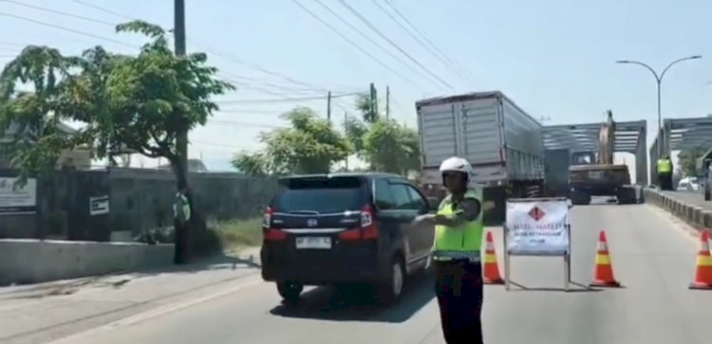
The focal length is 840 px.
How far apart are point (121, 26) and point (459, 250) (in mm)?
13126

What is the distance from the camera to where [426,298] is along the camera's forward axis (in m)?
10.9

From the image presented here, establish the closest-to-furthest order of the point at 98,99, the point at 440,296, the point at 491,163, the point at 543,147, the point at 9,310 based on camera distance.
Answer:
the point at 440,296
the point at 9,310
the point at 98,99
the point at 491,163
the point at 543,147

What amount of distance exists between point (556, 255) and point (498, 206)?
48.3ft

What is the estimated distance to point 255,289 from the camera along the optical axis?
1240 centimetres

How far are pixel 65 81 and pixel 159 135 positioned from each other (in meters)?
2.09

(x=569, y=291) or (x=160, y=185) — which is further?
(x=160, y=185)

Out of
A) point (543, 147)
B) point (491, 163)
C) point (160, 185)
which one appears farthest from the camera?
point (543, 147)

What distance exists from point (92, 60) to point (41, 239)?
3.89m

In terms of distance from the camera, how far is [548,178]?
45188 millimetres

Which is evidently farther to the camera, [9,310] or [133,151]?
[133,151]

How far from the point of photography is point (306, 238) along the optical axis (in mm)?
10156

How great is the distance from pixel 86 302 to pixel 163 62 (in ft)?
21.7

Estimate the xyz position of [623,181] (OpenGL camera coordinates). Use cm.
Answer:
(1218, -43, -3806)

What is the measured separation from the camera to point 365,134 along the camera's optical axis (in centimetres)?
3925

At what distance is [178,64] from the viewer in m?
17.0

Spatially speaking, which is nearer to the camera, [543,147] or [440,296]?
[440,296]

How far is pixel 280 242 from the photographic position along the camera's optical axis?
10.3m

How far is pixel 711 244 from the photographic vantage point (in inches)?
671

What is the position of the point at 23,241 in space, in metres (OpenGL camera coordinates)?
(-5.61, -1.17, -14.07)

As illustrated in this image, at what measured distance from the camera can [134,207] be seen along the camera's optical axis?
1812 centimetres

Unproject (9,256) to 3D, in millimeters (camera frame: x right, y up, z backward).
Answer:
(-5766, -1408, -13914)

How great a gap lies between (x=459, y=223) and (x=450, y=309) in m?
0.64
